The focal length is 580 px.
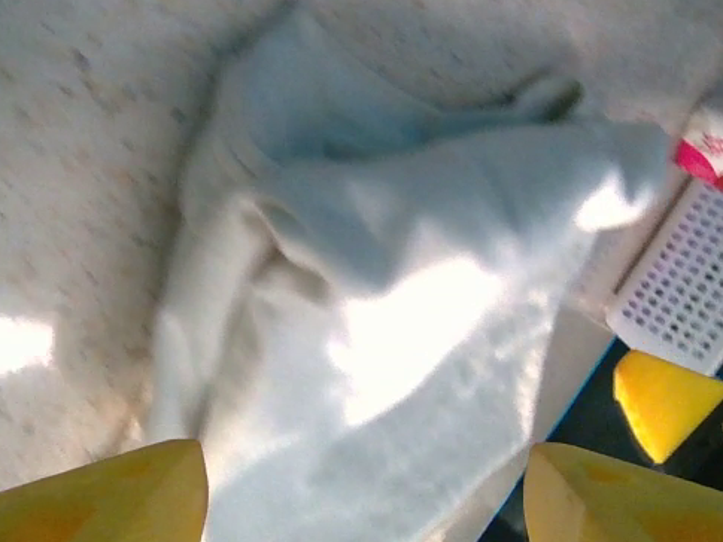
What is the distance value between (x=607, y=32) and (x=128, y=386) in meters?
0.255

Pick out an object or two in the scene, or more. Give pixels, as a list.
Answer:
- white shirt (388, 335)

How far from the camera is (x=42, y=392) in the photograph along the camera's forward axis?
147mm

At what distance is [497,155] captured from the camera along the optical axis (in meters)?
0.170

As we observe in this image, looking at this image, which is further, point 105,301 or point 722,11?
point 722,11

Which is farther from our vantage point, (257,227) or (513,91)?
(513,91)

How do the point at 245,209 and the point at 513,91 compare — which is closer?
the point at 245,209

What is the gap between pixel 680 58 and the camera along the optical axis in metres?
0.359

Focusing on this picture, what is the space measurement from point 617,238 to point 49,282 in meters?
0.442

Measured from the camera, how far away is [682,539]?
0.072 meters

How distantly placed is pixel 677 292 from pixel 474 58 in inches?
15.91

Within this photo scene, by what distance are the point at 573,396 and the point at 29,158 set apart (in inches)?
27.46

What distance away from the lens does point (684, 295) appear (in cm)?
50.9

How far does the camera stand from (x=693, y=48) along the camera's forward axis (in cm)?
36.8

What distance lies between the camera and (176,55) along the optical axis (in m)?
0.126

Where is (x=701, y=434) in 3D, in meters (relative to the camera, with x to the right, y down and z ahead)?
(0.181, 0.087, 0.309)

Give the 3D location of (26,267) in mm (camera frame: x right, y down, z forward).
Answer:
(-74, -1, 126)

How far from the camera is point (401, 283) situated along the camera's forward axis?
134mm
